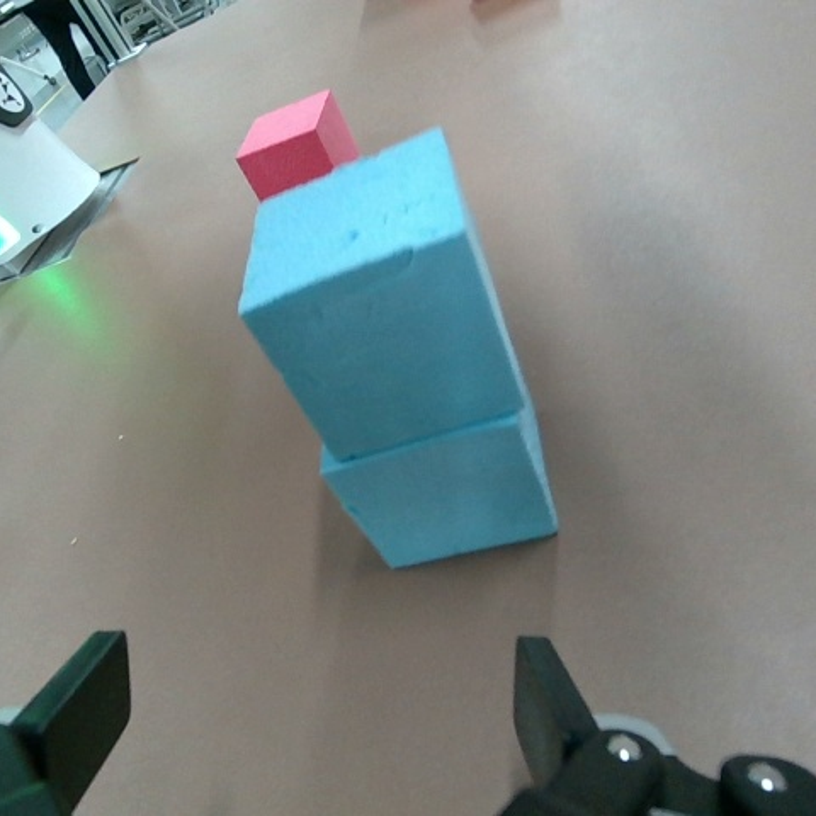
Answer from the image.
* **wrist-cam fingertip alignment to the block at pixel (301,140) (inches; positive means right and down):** (-1.2, -7.9)
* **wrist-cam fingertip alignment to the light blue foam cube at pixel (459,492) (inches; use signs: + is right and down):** (1.6, -1.1)
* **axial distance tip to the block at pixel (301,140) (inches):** 11.0
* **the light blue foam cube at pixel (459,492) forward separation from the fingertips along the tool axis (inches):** 2.1
